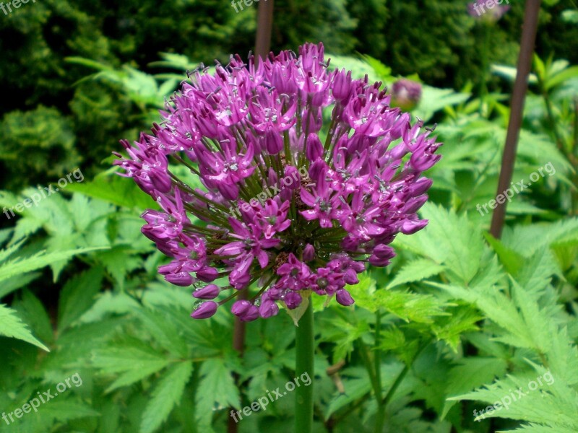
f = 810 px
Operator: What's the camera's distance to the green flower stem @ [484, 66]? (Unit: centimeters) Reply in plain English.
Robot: The distance between the lens and the green flower stem @ [484, 66] is 77.8 cm.
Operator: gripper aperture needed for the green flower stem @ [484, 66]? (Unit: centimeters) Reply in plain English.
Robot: The width of the green flower stem @ [484, 66] is 0.7 cm.
